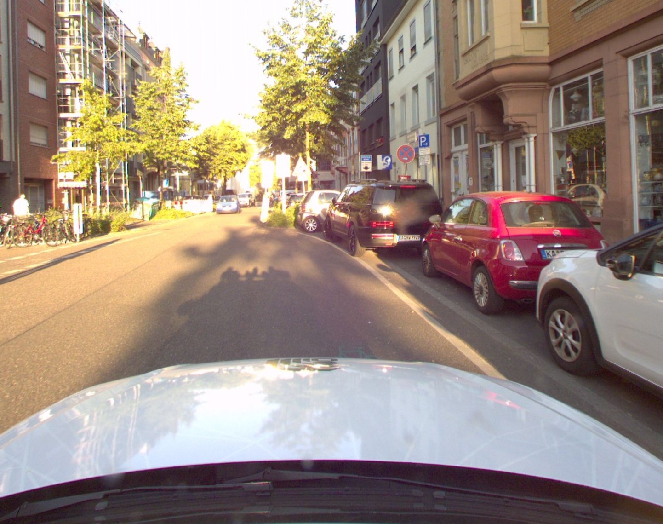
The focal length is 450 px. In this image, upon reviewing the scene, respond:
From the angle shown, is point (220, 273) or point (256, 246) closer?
point (220, 273)

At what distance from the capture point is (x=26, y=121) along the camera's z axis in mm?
21727

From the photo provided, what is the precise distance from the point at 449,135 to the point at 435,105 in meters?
1.86

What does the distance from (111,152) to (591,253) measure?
19488 millimetres

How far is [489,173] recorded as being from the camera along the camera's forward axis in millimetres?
15466

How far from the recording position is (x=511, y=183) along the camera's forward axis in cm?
1308

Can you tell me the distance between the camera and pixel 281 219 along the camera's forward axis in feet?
64.3

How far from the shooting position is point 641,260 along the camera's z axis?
3.34 meters

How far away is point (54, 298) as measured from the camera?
6500 mm

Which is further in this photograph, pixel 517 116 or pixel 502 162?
pixel 502 162

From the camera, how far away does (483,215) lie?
6.01 meters

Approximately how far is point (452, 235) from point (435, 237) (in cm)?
76

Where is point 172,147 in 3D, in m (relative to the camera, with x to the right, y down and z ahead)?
(-10.17, -7.09, 26.81)

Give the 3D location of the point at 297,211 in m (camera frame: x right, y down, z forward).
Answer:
(-1.60, -2.28, 20.09)

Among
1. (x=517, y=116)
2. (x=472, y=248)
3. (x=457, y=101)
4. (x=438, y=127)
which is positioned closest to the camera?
(x=472, y=248)

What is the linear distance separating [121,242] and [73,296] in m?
8.27

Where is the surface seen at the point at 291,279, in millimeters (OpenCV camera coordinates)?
(-709, 276, 7687)

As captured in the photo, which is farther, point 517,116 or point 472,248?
point 517,116

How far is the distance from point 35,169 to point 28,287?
19.7 meters

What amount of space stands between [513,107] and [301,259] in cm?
661

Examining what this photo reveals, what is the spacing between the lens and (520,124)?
11.4 metres

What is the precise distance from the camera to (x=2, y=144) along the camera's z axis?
19.8m

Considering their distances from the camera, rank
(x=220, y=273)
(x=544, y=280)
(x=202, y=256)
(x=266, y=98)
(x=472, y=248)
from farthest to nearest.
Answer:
(x=266, y=98) > (x=202, y=256) > (x=220, y=273) > (x=472, y=248) > (x=544, y=280)
